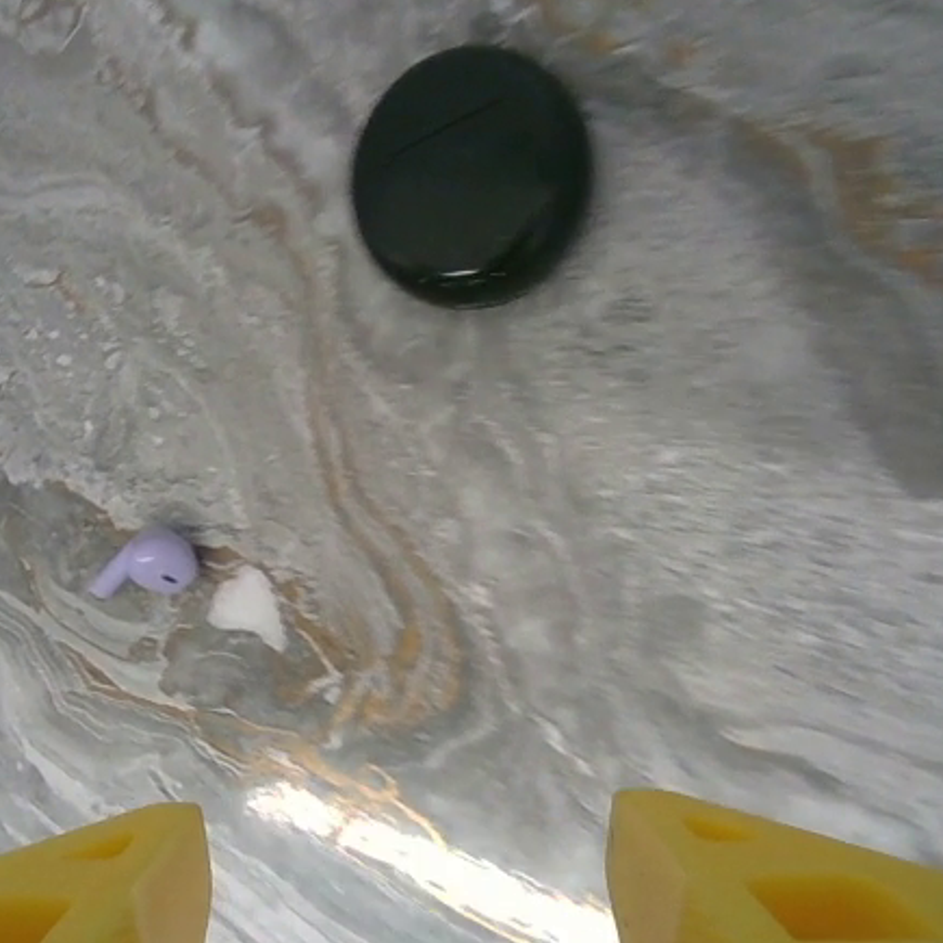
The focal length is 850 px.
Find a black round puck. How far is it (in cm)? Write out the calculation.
Position in the image: (469, 174)
Opposite edges: (472, 46), (472, 306)
Span in pixels = 306 - 46 = 260 px
Actual span ≈ 4.8 cm
Depth = focal length × actual span / span in pixels = 850 × 4.8 / 260 = 15.7 cm
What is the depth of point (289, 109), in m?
0.19
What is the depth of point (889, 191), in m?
0.15
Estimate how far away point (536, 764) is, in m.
0.18
